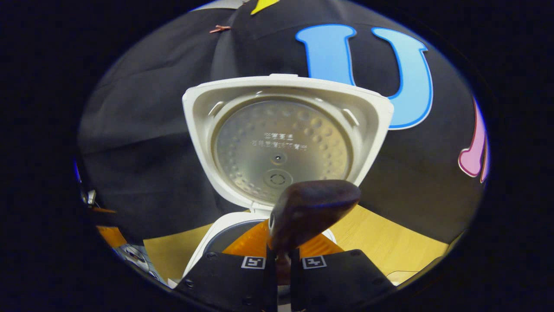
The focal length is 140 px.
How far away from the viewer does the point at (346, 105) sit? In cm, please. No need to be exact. about 11 centimeters
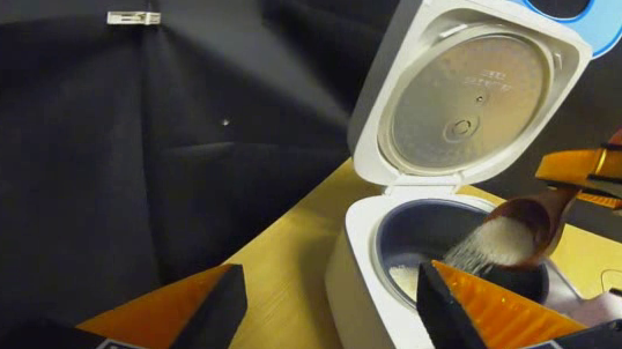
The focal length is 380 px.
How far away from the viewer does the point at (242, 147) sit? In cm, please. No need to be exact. about 83 centimeters
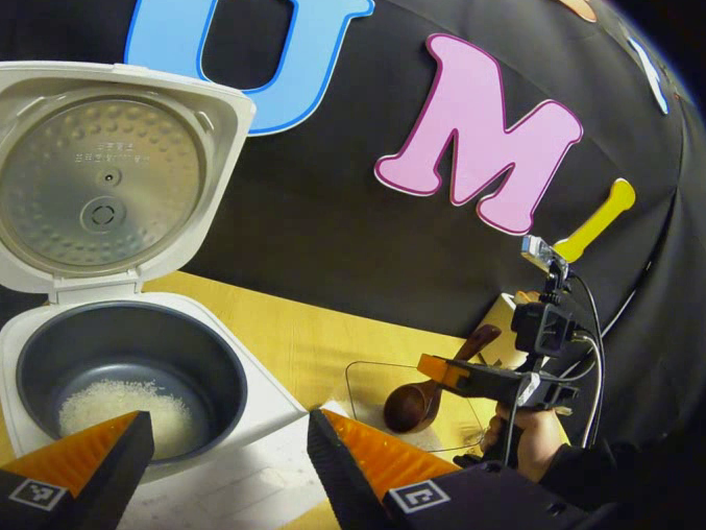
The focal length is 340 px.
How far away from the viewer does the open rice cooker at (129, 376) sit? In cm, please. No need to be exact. about 30 centimeters
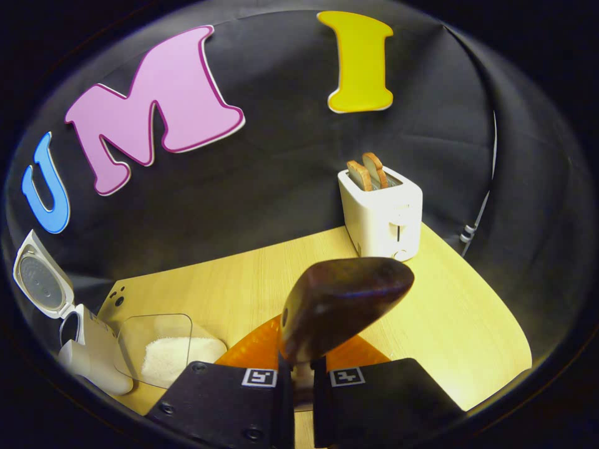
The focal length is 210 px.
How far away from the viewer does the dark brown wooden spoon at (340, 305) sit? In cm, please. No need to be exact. about 5 centimeters
